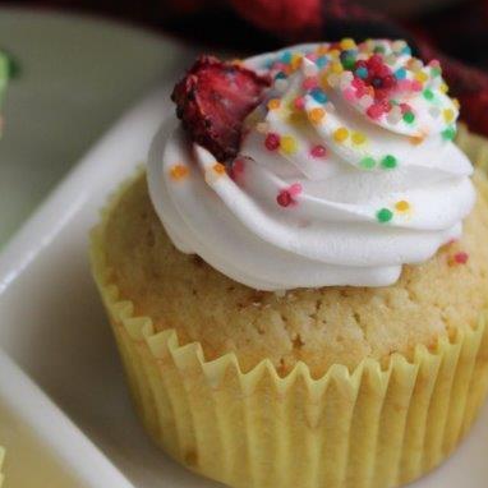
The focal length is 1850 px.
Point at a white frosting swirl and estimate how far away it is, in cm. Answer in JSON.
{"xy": [321, 174], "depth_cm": 29.0}
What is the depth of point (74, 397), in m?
0.320
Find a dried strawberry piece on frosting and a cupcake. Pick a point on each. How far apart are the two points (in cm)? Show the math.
Dried strawberry piece on frosting: pixel (217, 102), depth: about 29.8 cm
Cupcake: pixel (314, 274), depth: about 28.8 cm
Offset across the image: about 3.1 cm
Depth offset = 29.8 - 28.8 = 1.0 cm
Straight-line distance = sqrt(offset across the image^2 + depth offset^2) = sqrt(3.1^2 + 1.0^2) = 3.3 cm
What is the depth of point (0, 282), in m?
0.320
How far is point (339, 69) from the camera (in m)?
0.298
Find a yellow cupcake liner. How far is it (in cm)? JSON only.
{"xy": [332, 405], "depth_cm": 29.6}
